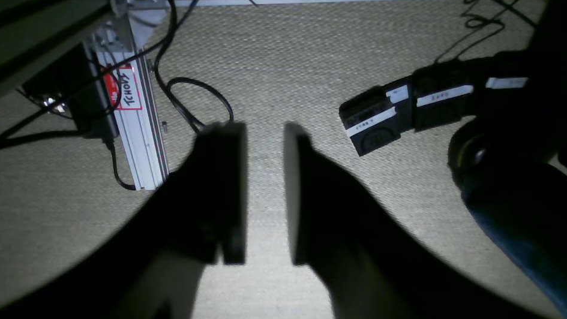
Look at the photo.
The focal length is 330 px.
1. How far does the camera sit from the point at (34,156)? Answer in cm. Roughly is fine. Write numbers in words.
Sixty-six centimetres.
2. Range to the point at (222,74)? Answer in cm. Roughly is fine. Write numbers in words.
Sixty centimetres.
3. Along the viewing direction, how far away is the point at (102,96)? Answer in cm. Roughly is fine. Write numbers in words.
Fifty-four centimetres.
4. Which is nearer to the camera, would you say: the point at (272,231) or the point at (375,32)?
The point at (375,32).
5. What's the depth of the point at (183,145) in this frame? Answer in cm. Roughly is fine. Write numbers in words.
Sixty-seven centimetres.
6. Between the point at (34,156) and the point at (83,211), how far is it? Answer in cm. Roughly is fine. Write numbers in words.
Seventeen centimetres.
